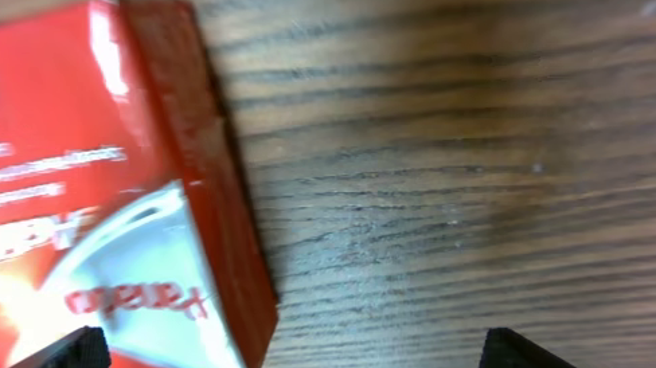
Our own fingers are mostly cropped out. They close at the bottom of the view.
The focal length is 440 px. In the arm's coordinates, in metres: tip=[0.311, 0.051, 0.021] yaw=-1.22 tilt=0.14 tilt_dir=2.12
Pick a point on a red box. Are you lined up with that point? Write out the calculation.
Red box: pixel (63, 195)
Where the gripper would land: (303, 270)
Gap right in the picture ~ -0.046 m
Gap up in the picture ~ 0.033 m
Picture right, in the arm's axes = (cos(yaw), sin(yaw)) = (cos(-1.22), sin(-1.22)) = (0.344, -0.939)
Picture up, in the arm's axes = (-sin(yaw), cos(yaw)) = (0.939, 0.344)
Move = gap right * picture right + gap up * picture up = -0.046 * (0.344, -0.939) + 0.033 * (0.939, 0.344) = (0.015, 0.055) m
New position = tip + move = (0.311, 0.051) + (0.015, 0.055) = (0.326, 0.106) m
Distance to move = sqrt(0.015**2 + 0.055**2) = 0.057 m
Lined up (within 0.02 m)? 0.057 >= 0.02, so no
